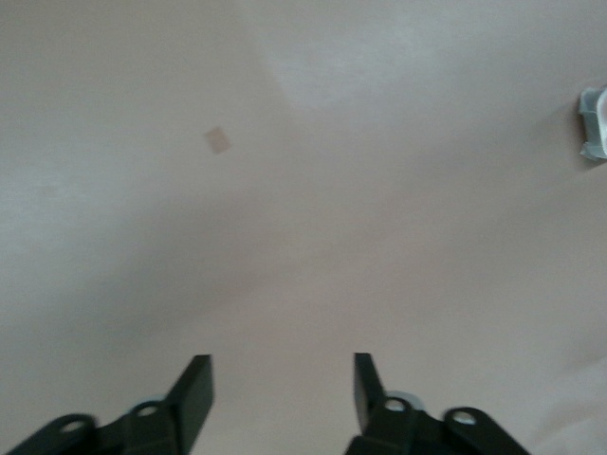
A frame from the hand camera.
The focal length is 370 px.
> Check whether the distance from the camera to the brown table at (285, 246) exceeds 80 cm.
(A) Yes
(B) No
B
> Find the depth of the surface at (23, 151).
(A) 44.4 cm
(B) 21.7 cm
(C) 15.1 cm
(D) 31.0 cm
A
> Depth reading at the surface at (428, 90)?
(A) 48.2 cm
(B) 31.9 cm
A
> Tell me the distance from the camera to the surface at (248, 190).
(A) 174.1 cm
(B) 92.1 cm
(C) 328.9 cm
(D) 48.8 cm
D
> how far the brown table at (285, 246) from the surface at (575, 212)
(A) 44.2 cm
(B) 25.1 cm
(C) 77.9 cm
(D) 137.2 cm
A
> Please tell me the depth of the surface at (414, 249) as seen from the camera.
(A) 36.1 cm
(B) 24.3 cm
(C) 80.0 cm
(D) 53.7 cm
D
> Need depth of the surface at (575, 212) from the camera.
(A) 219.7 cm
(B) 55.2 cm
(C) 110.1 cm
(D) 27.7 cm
B
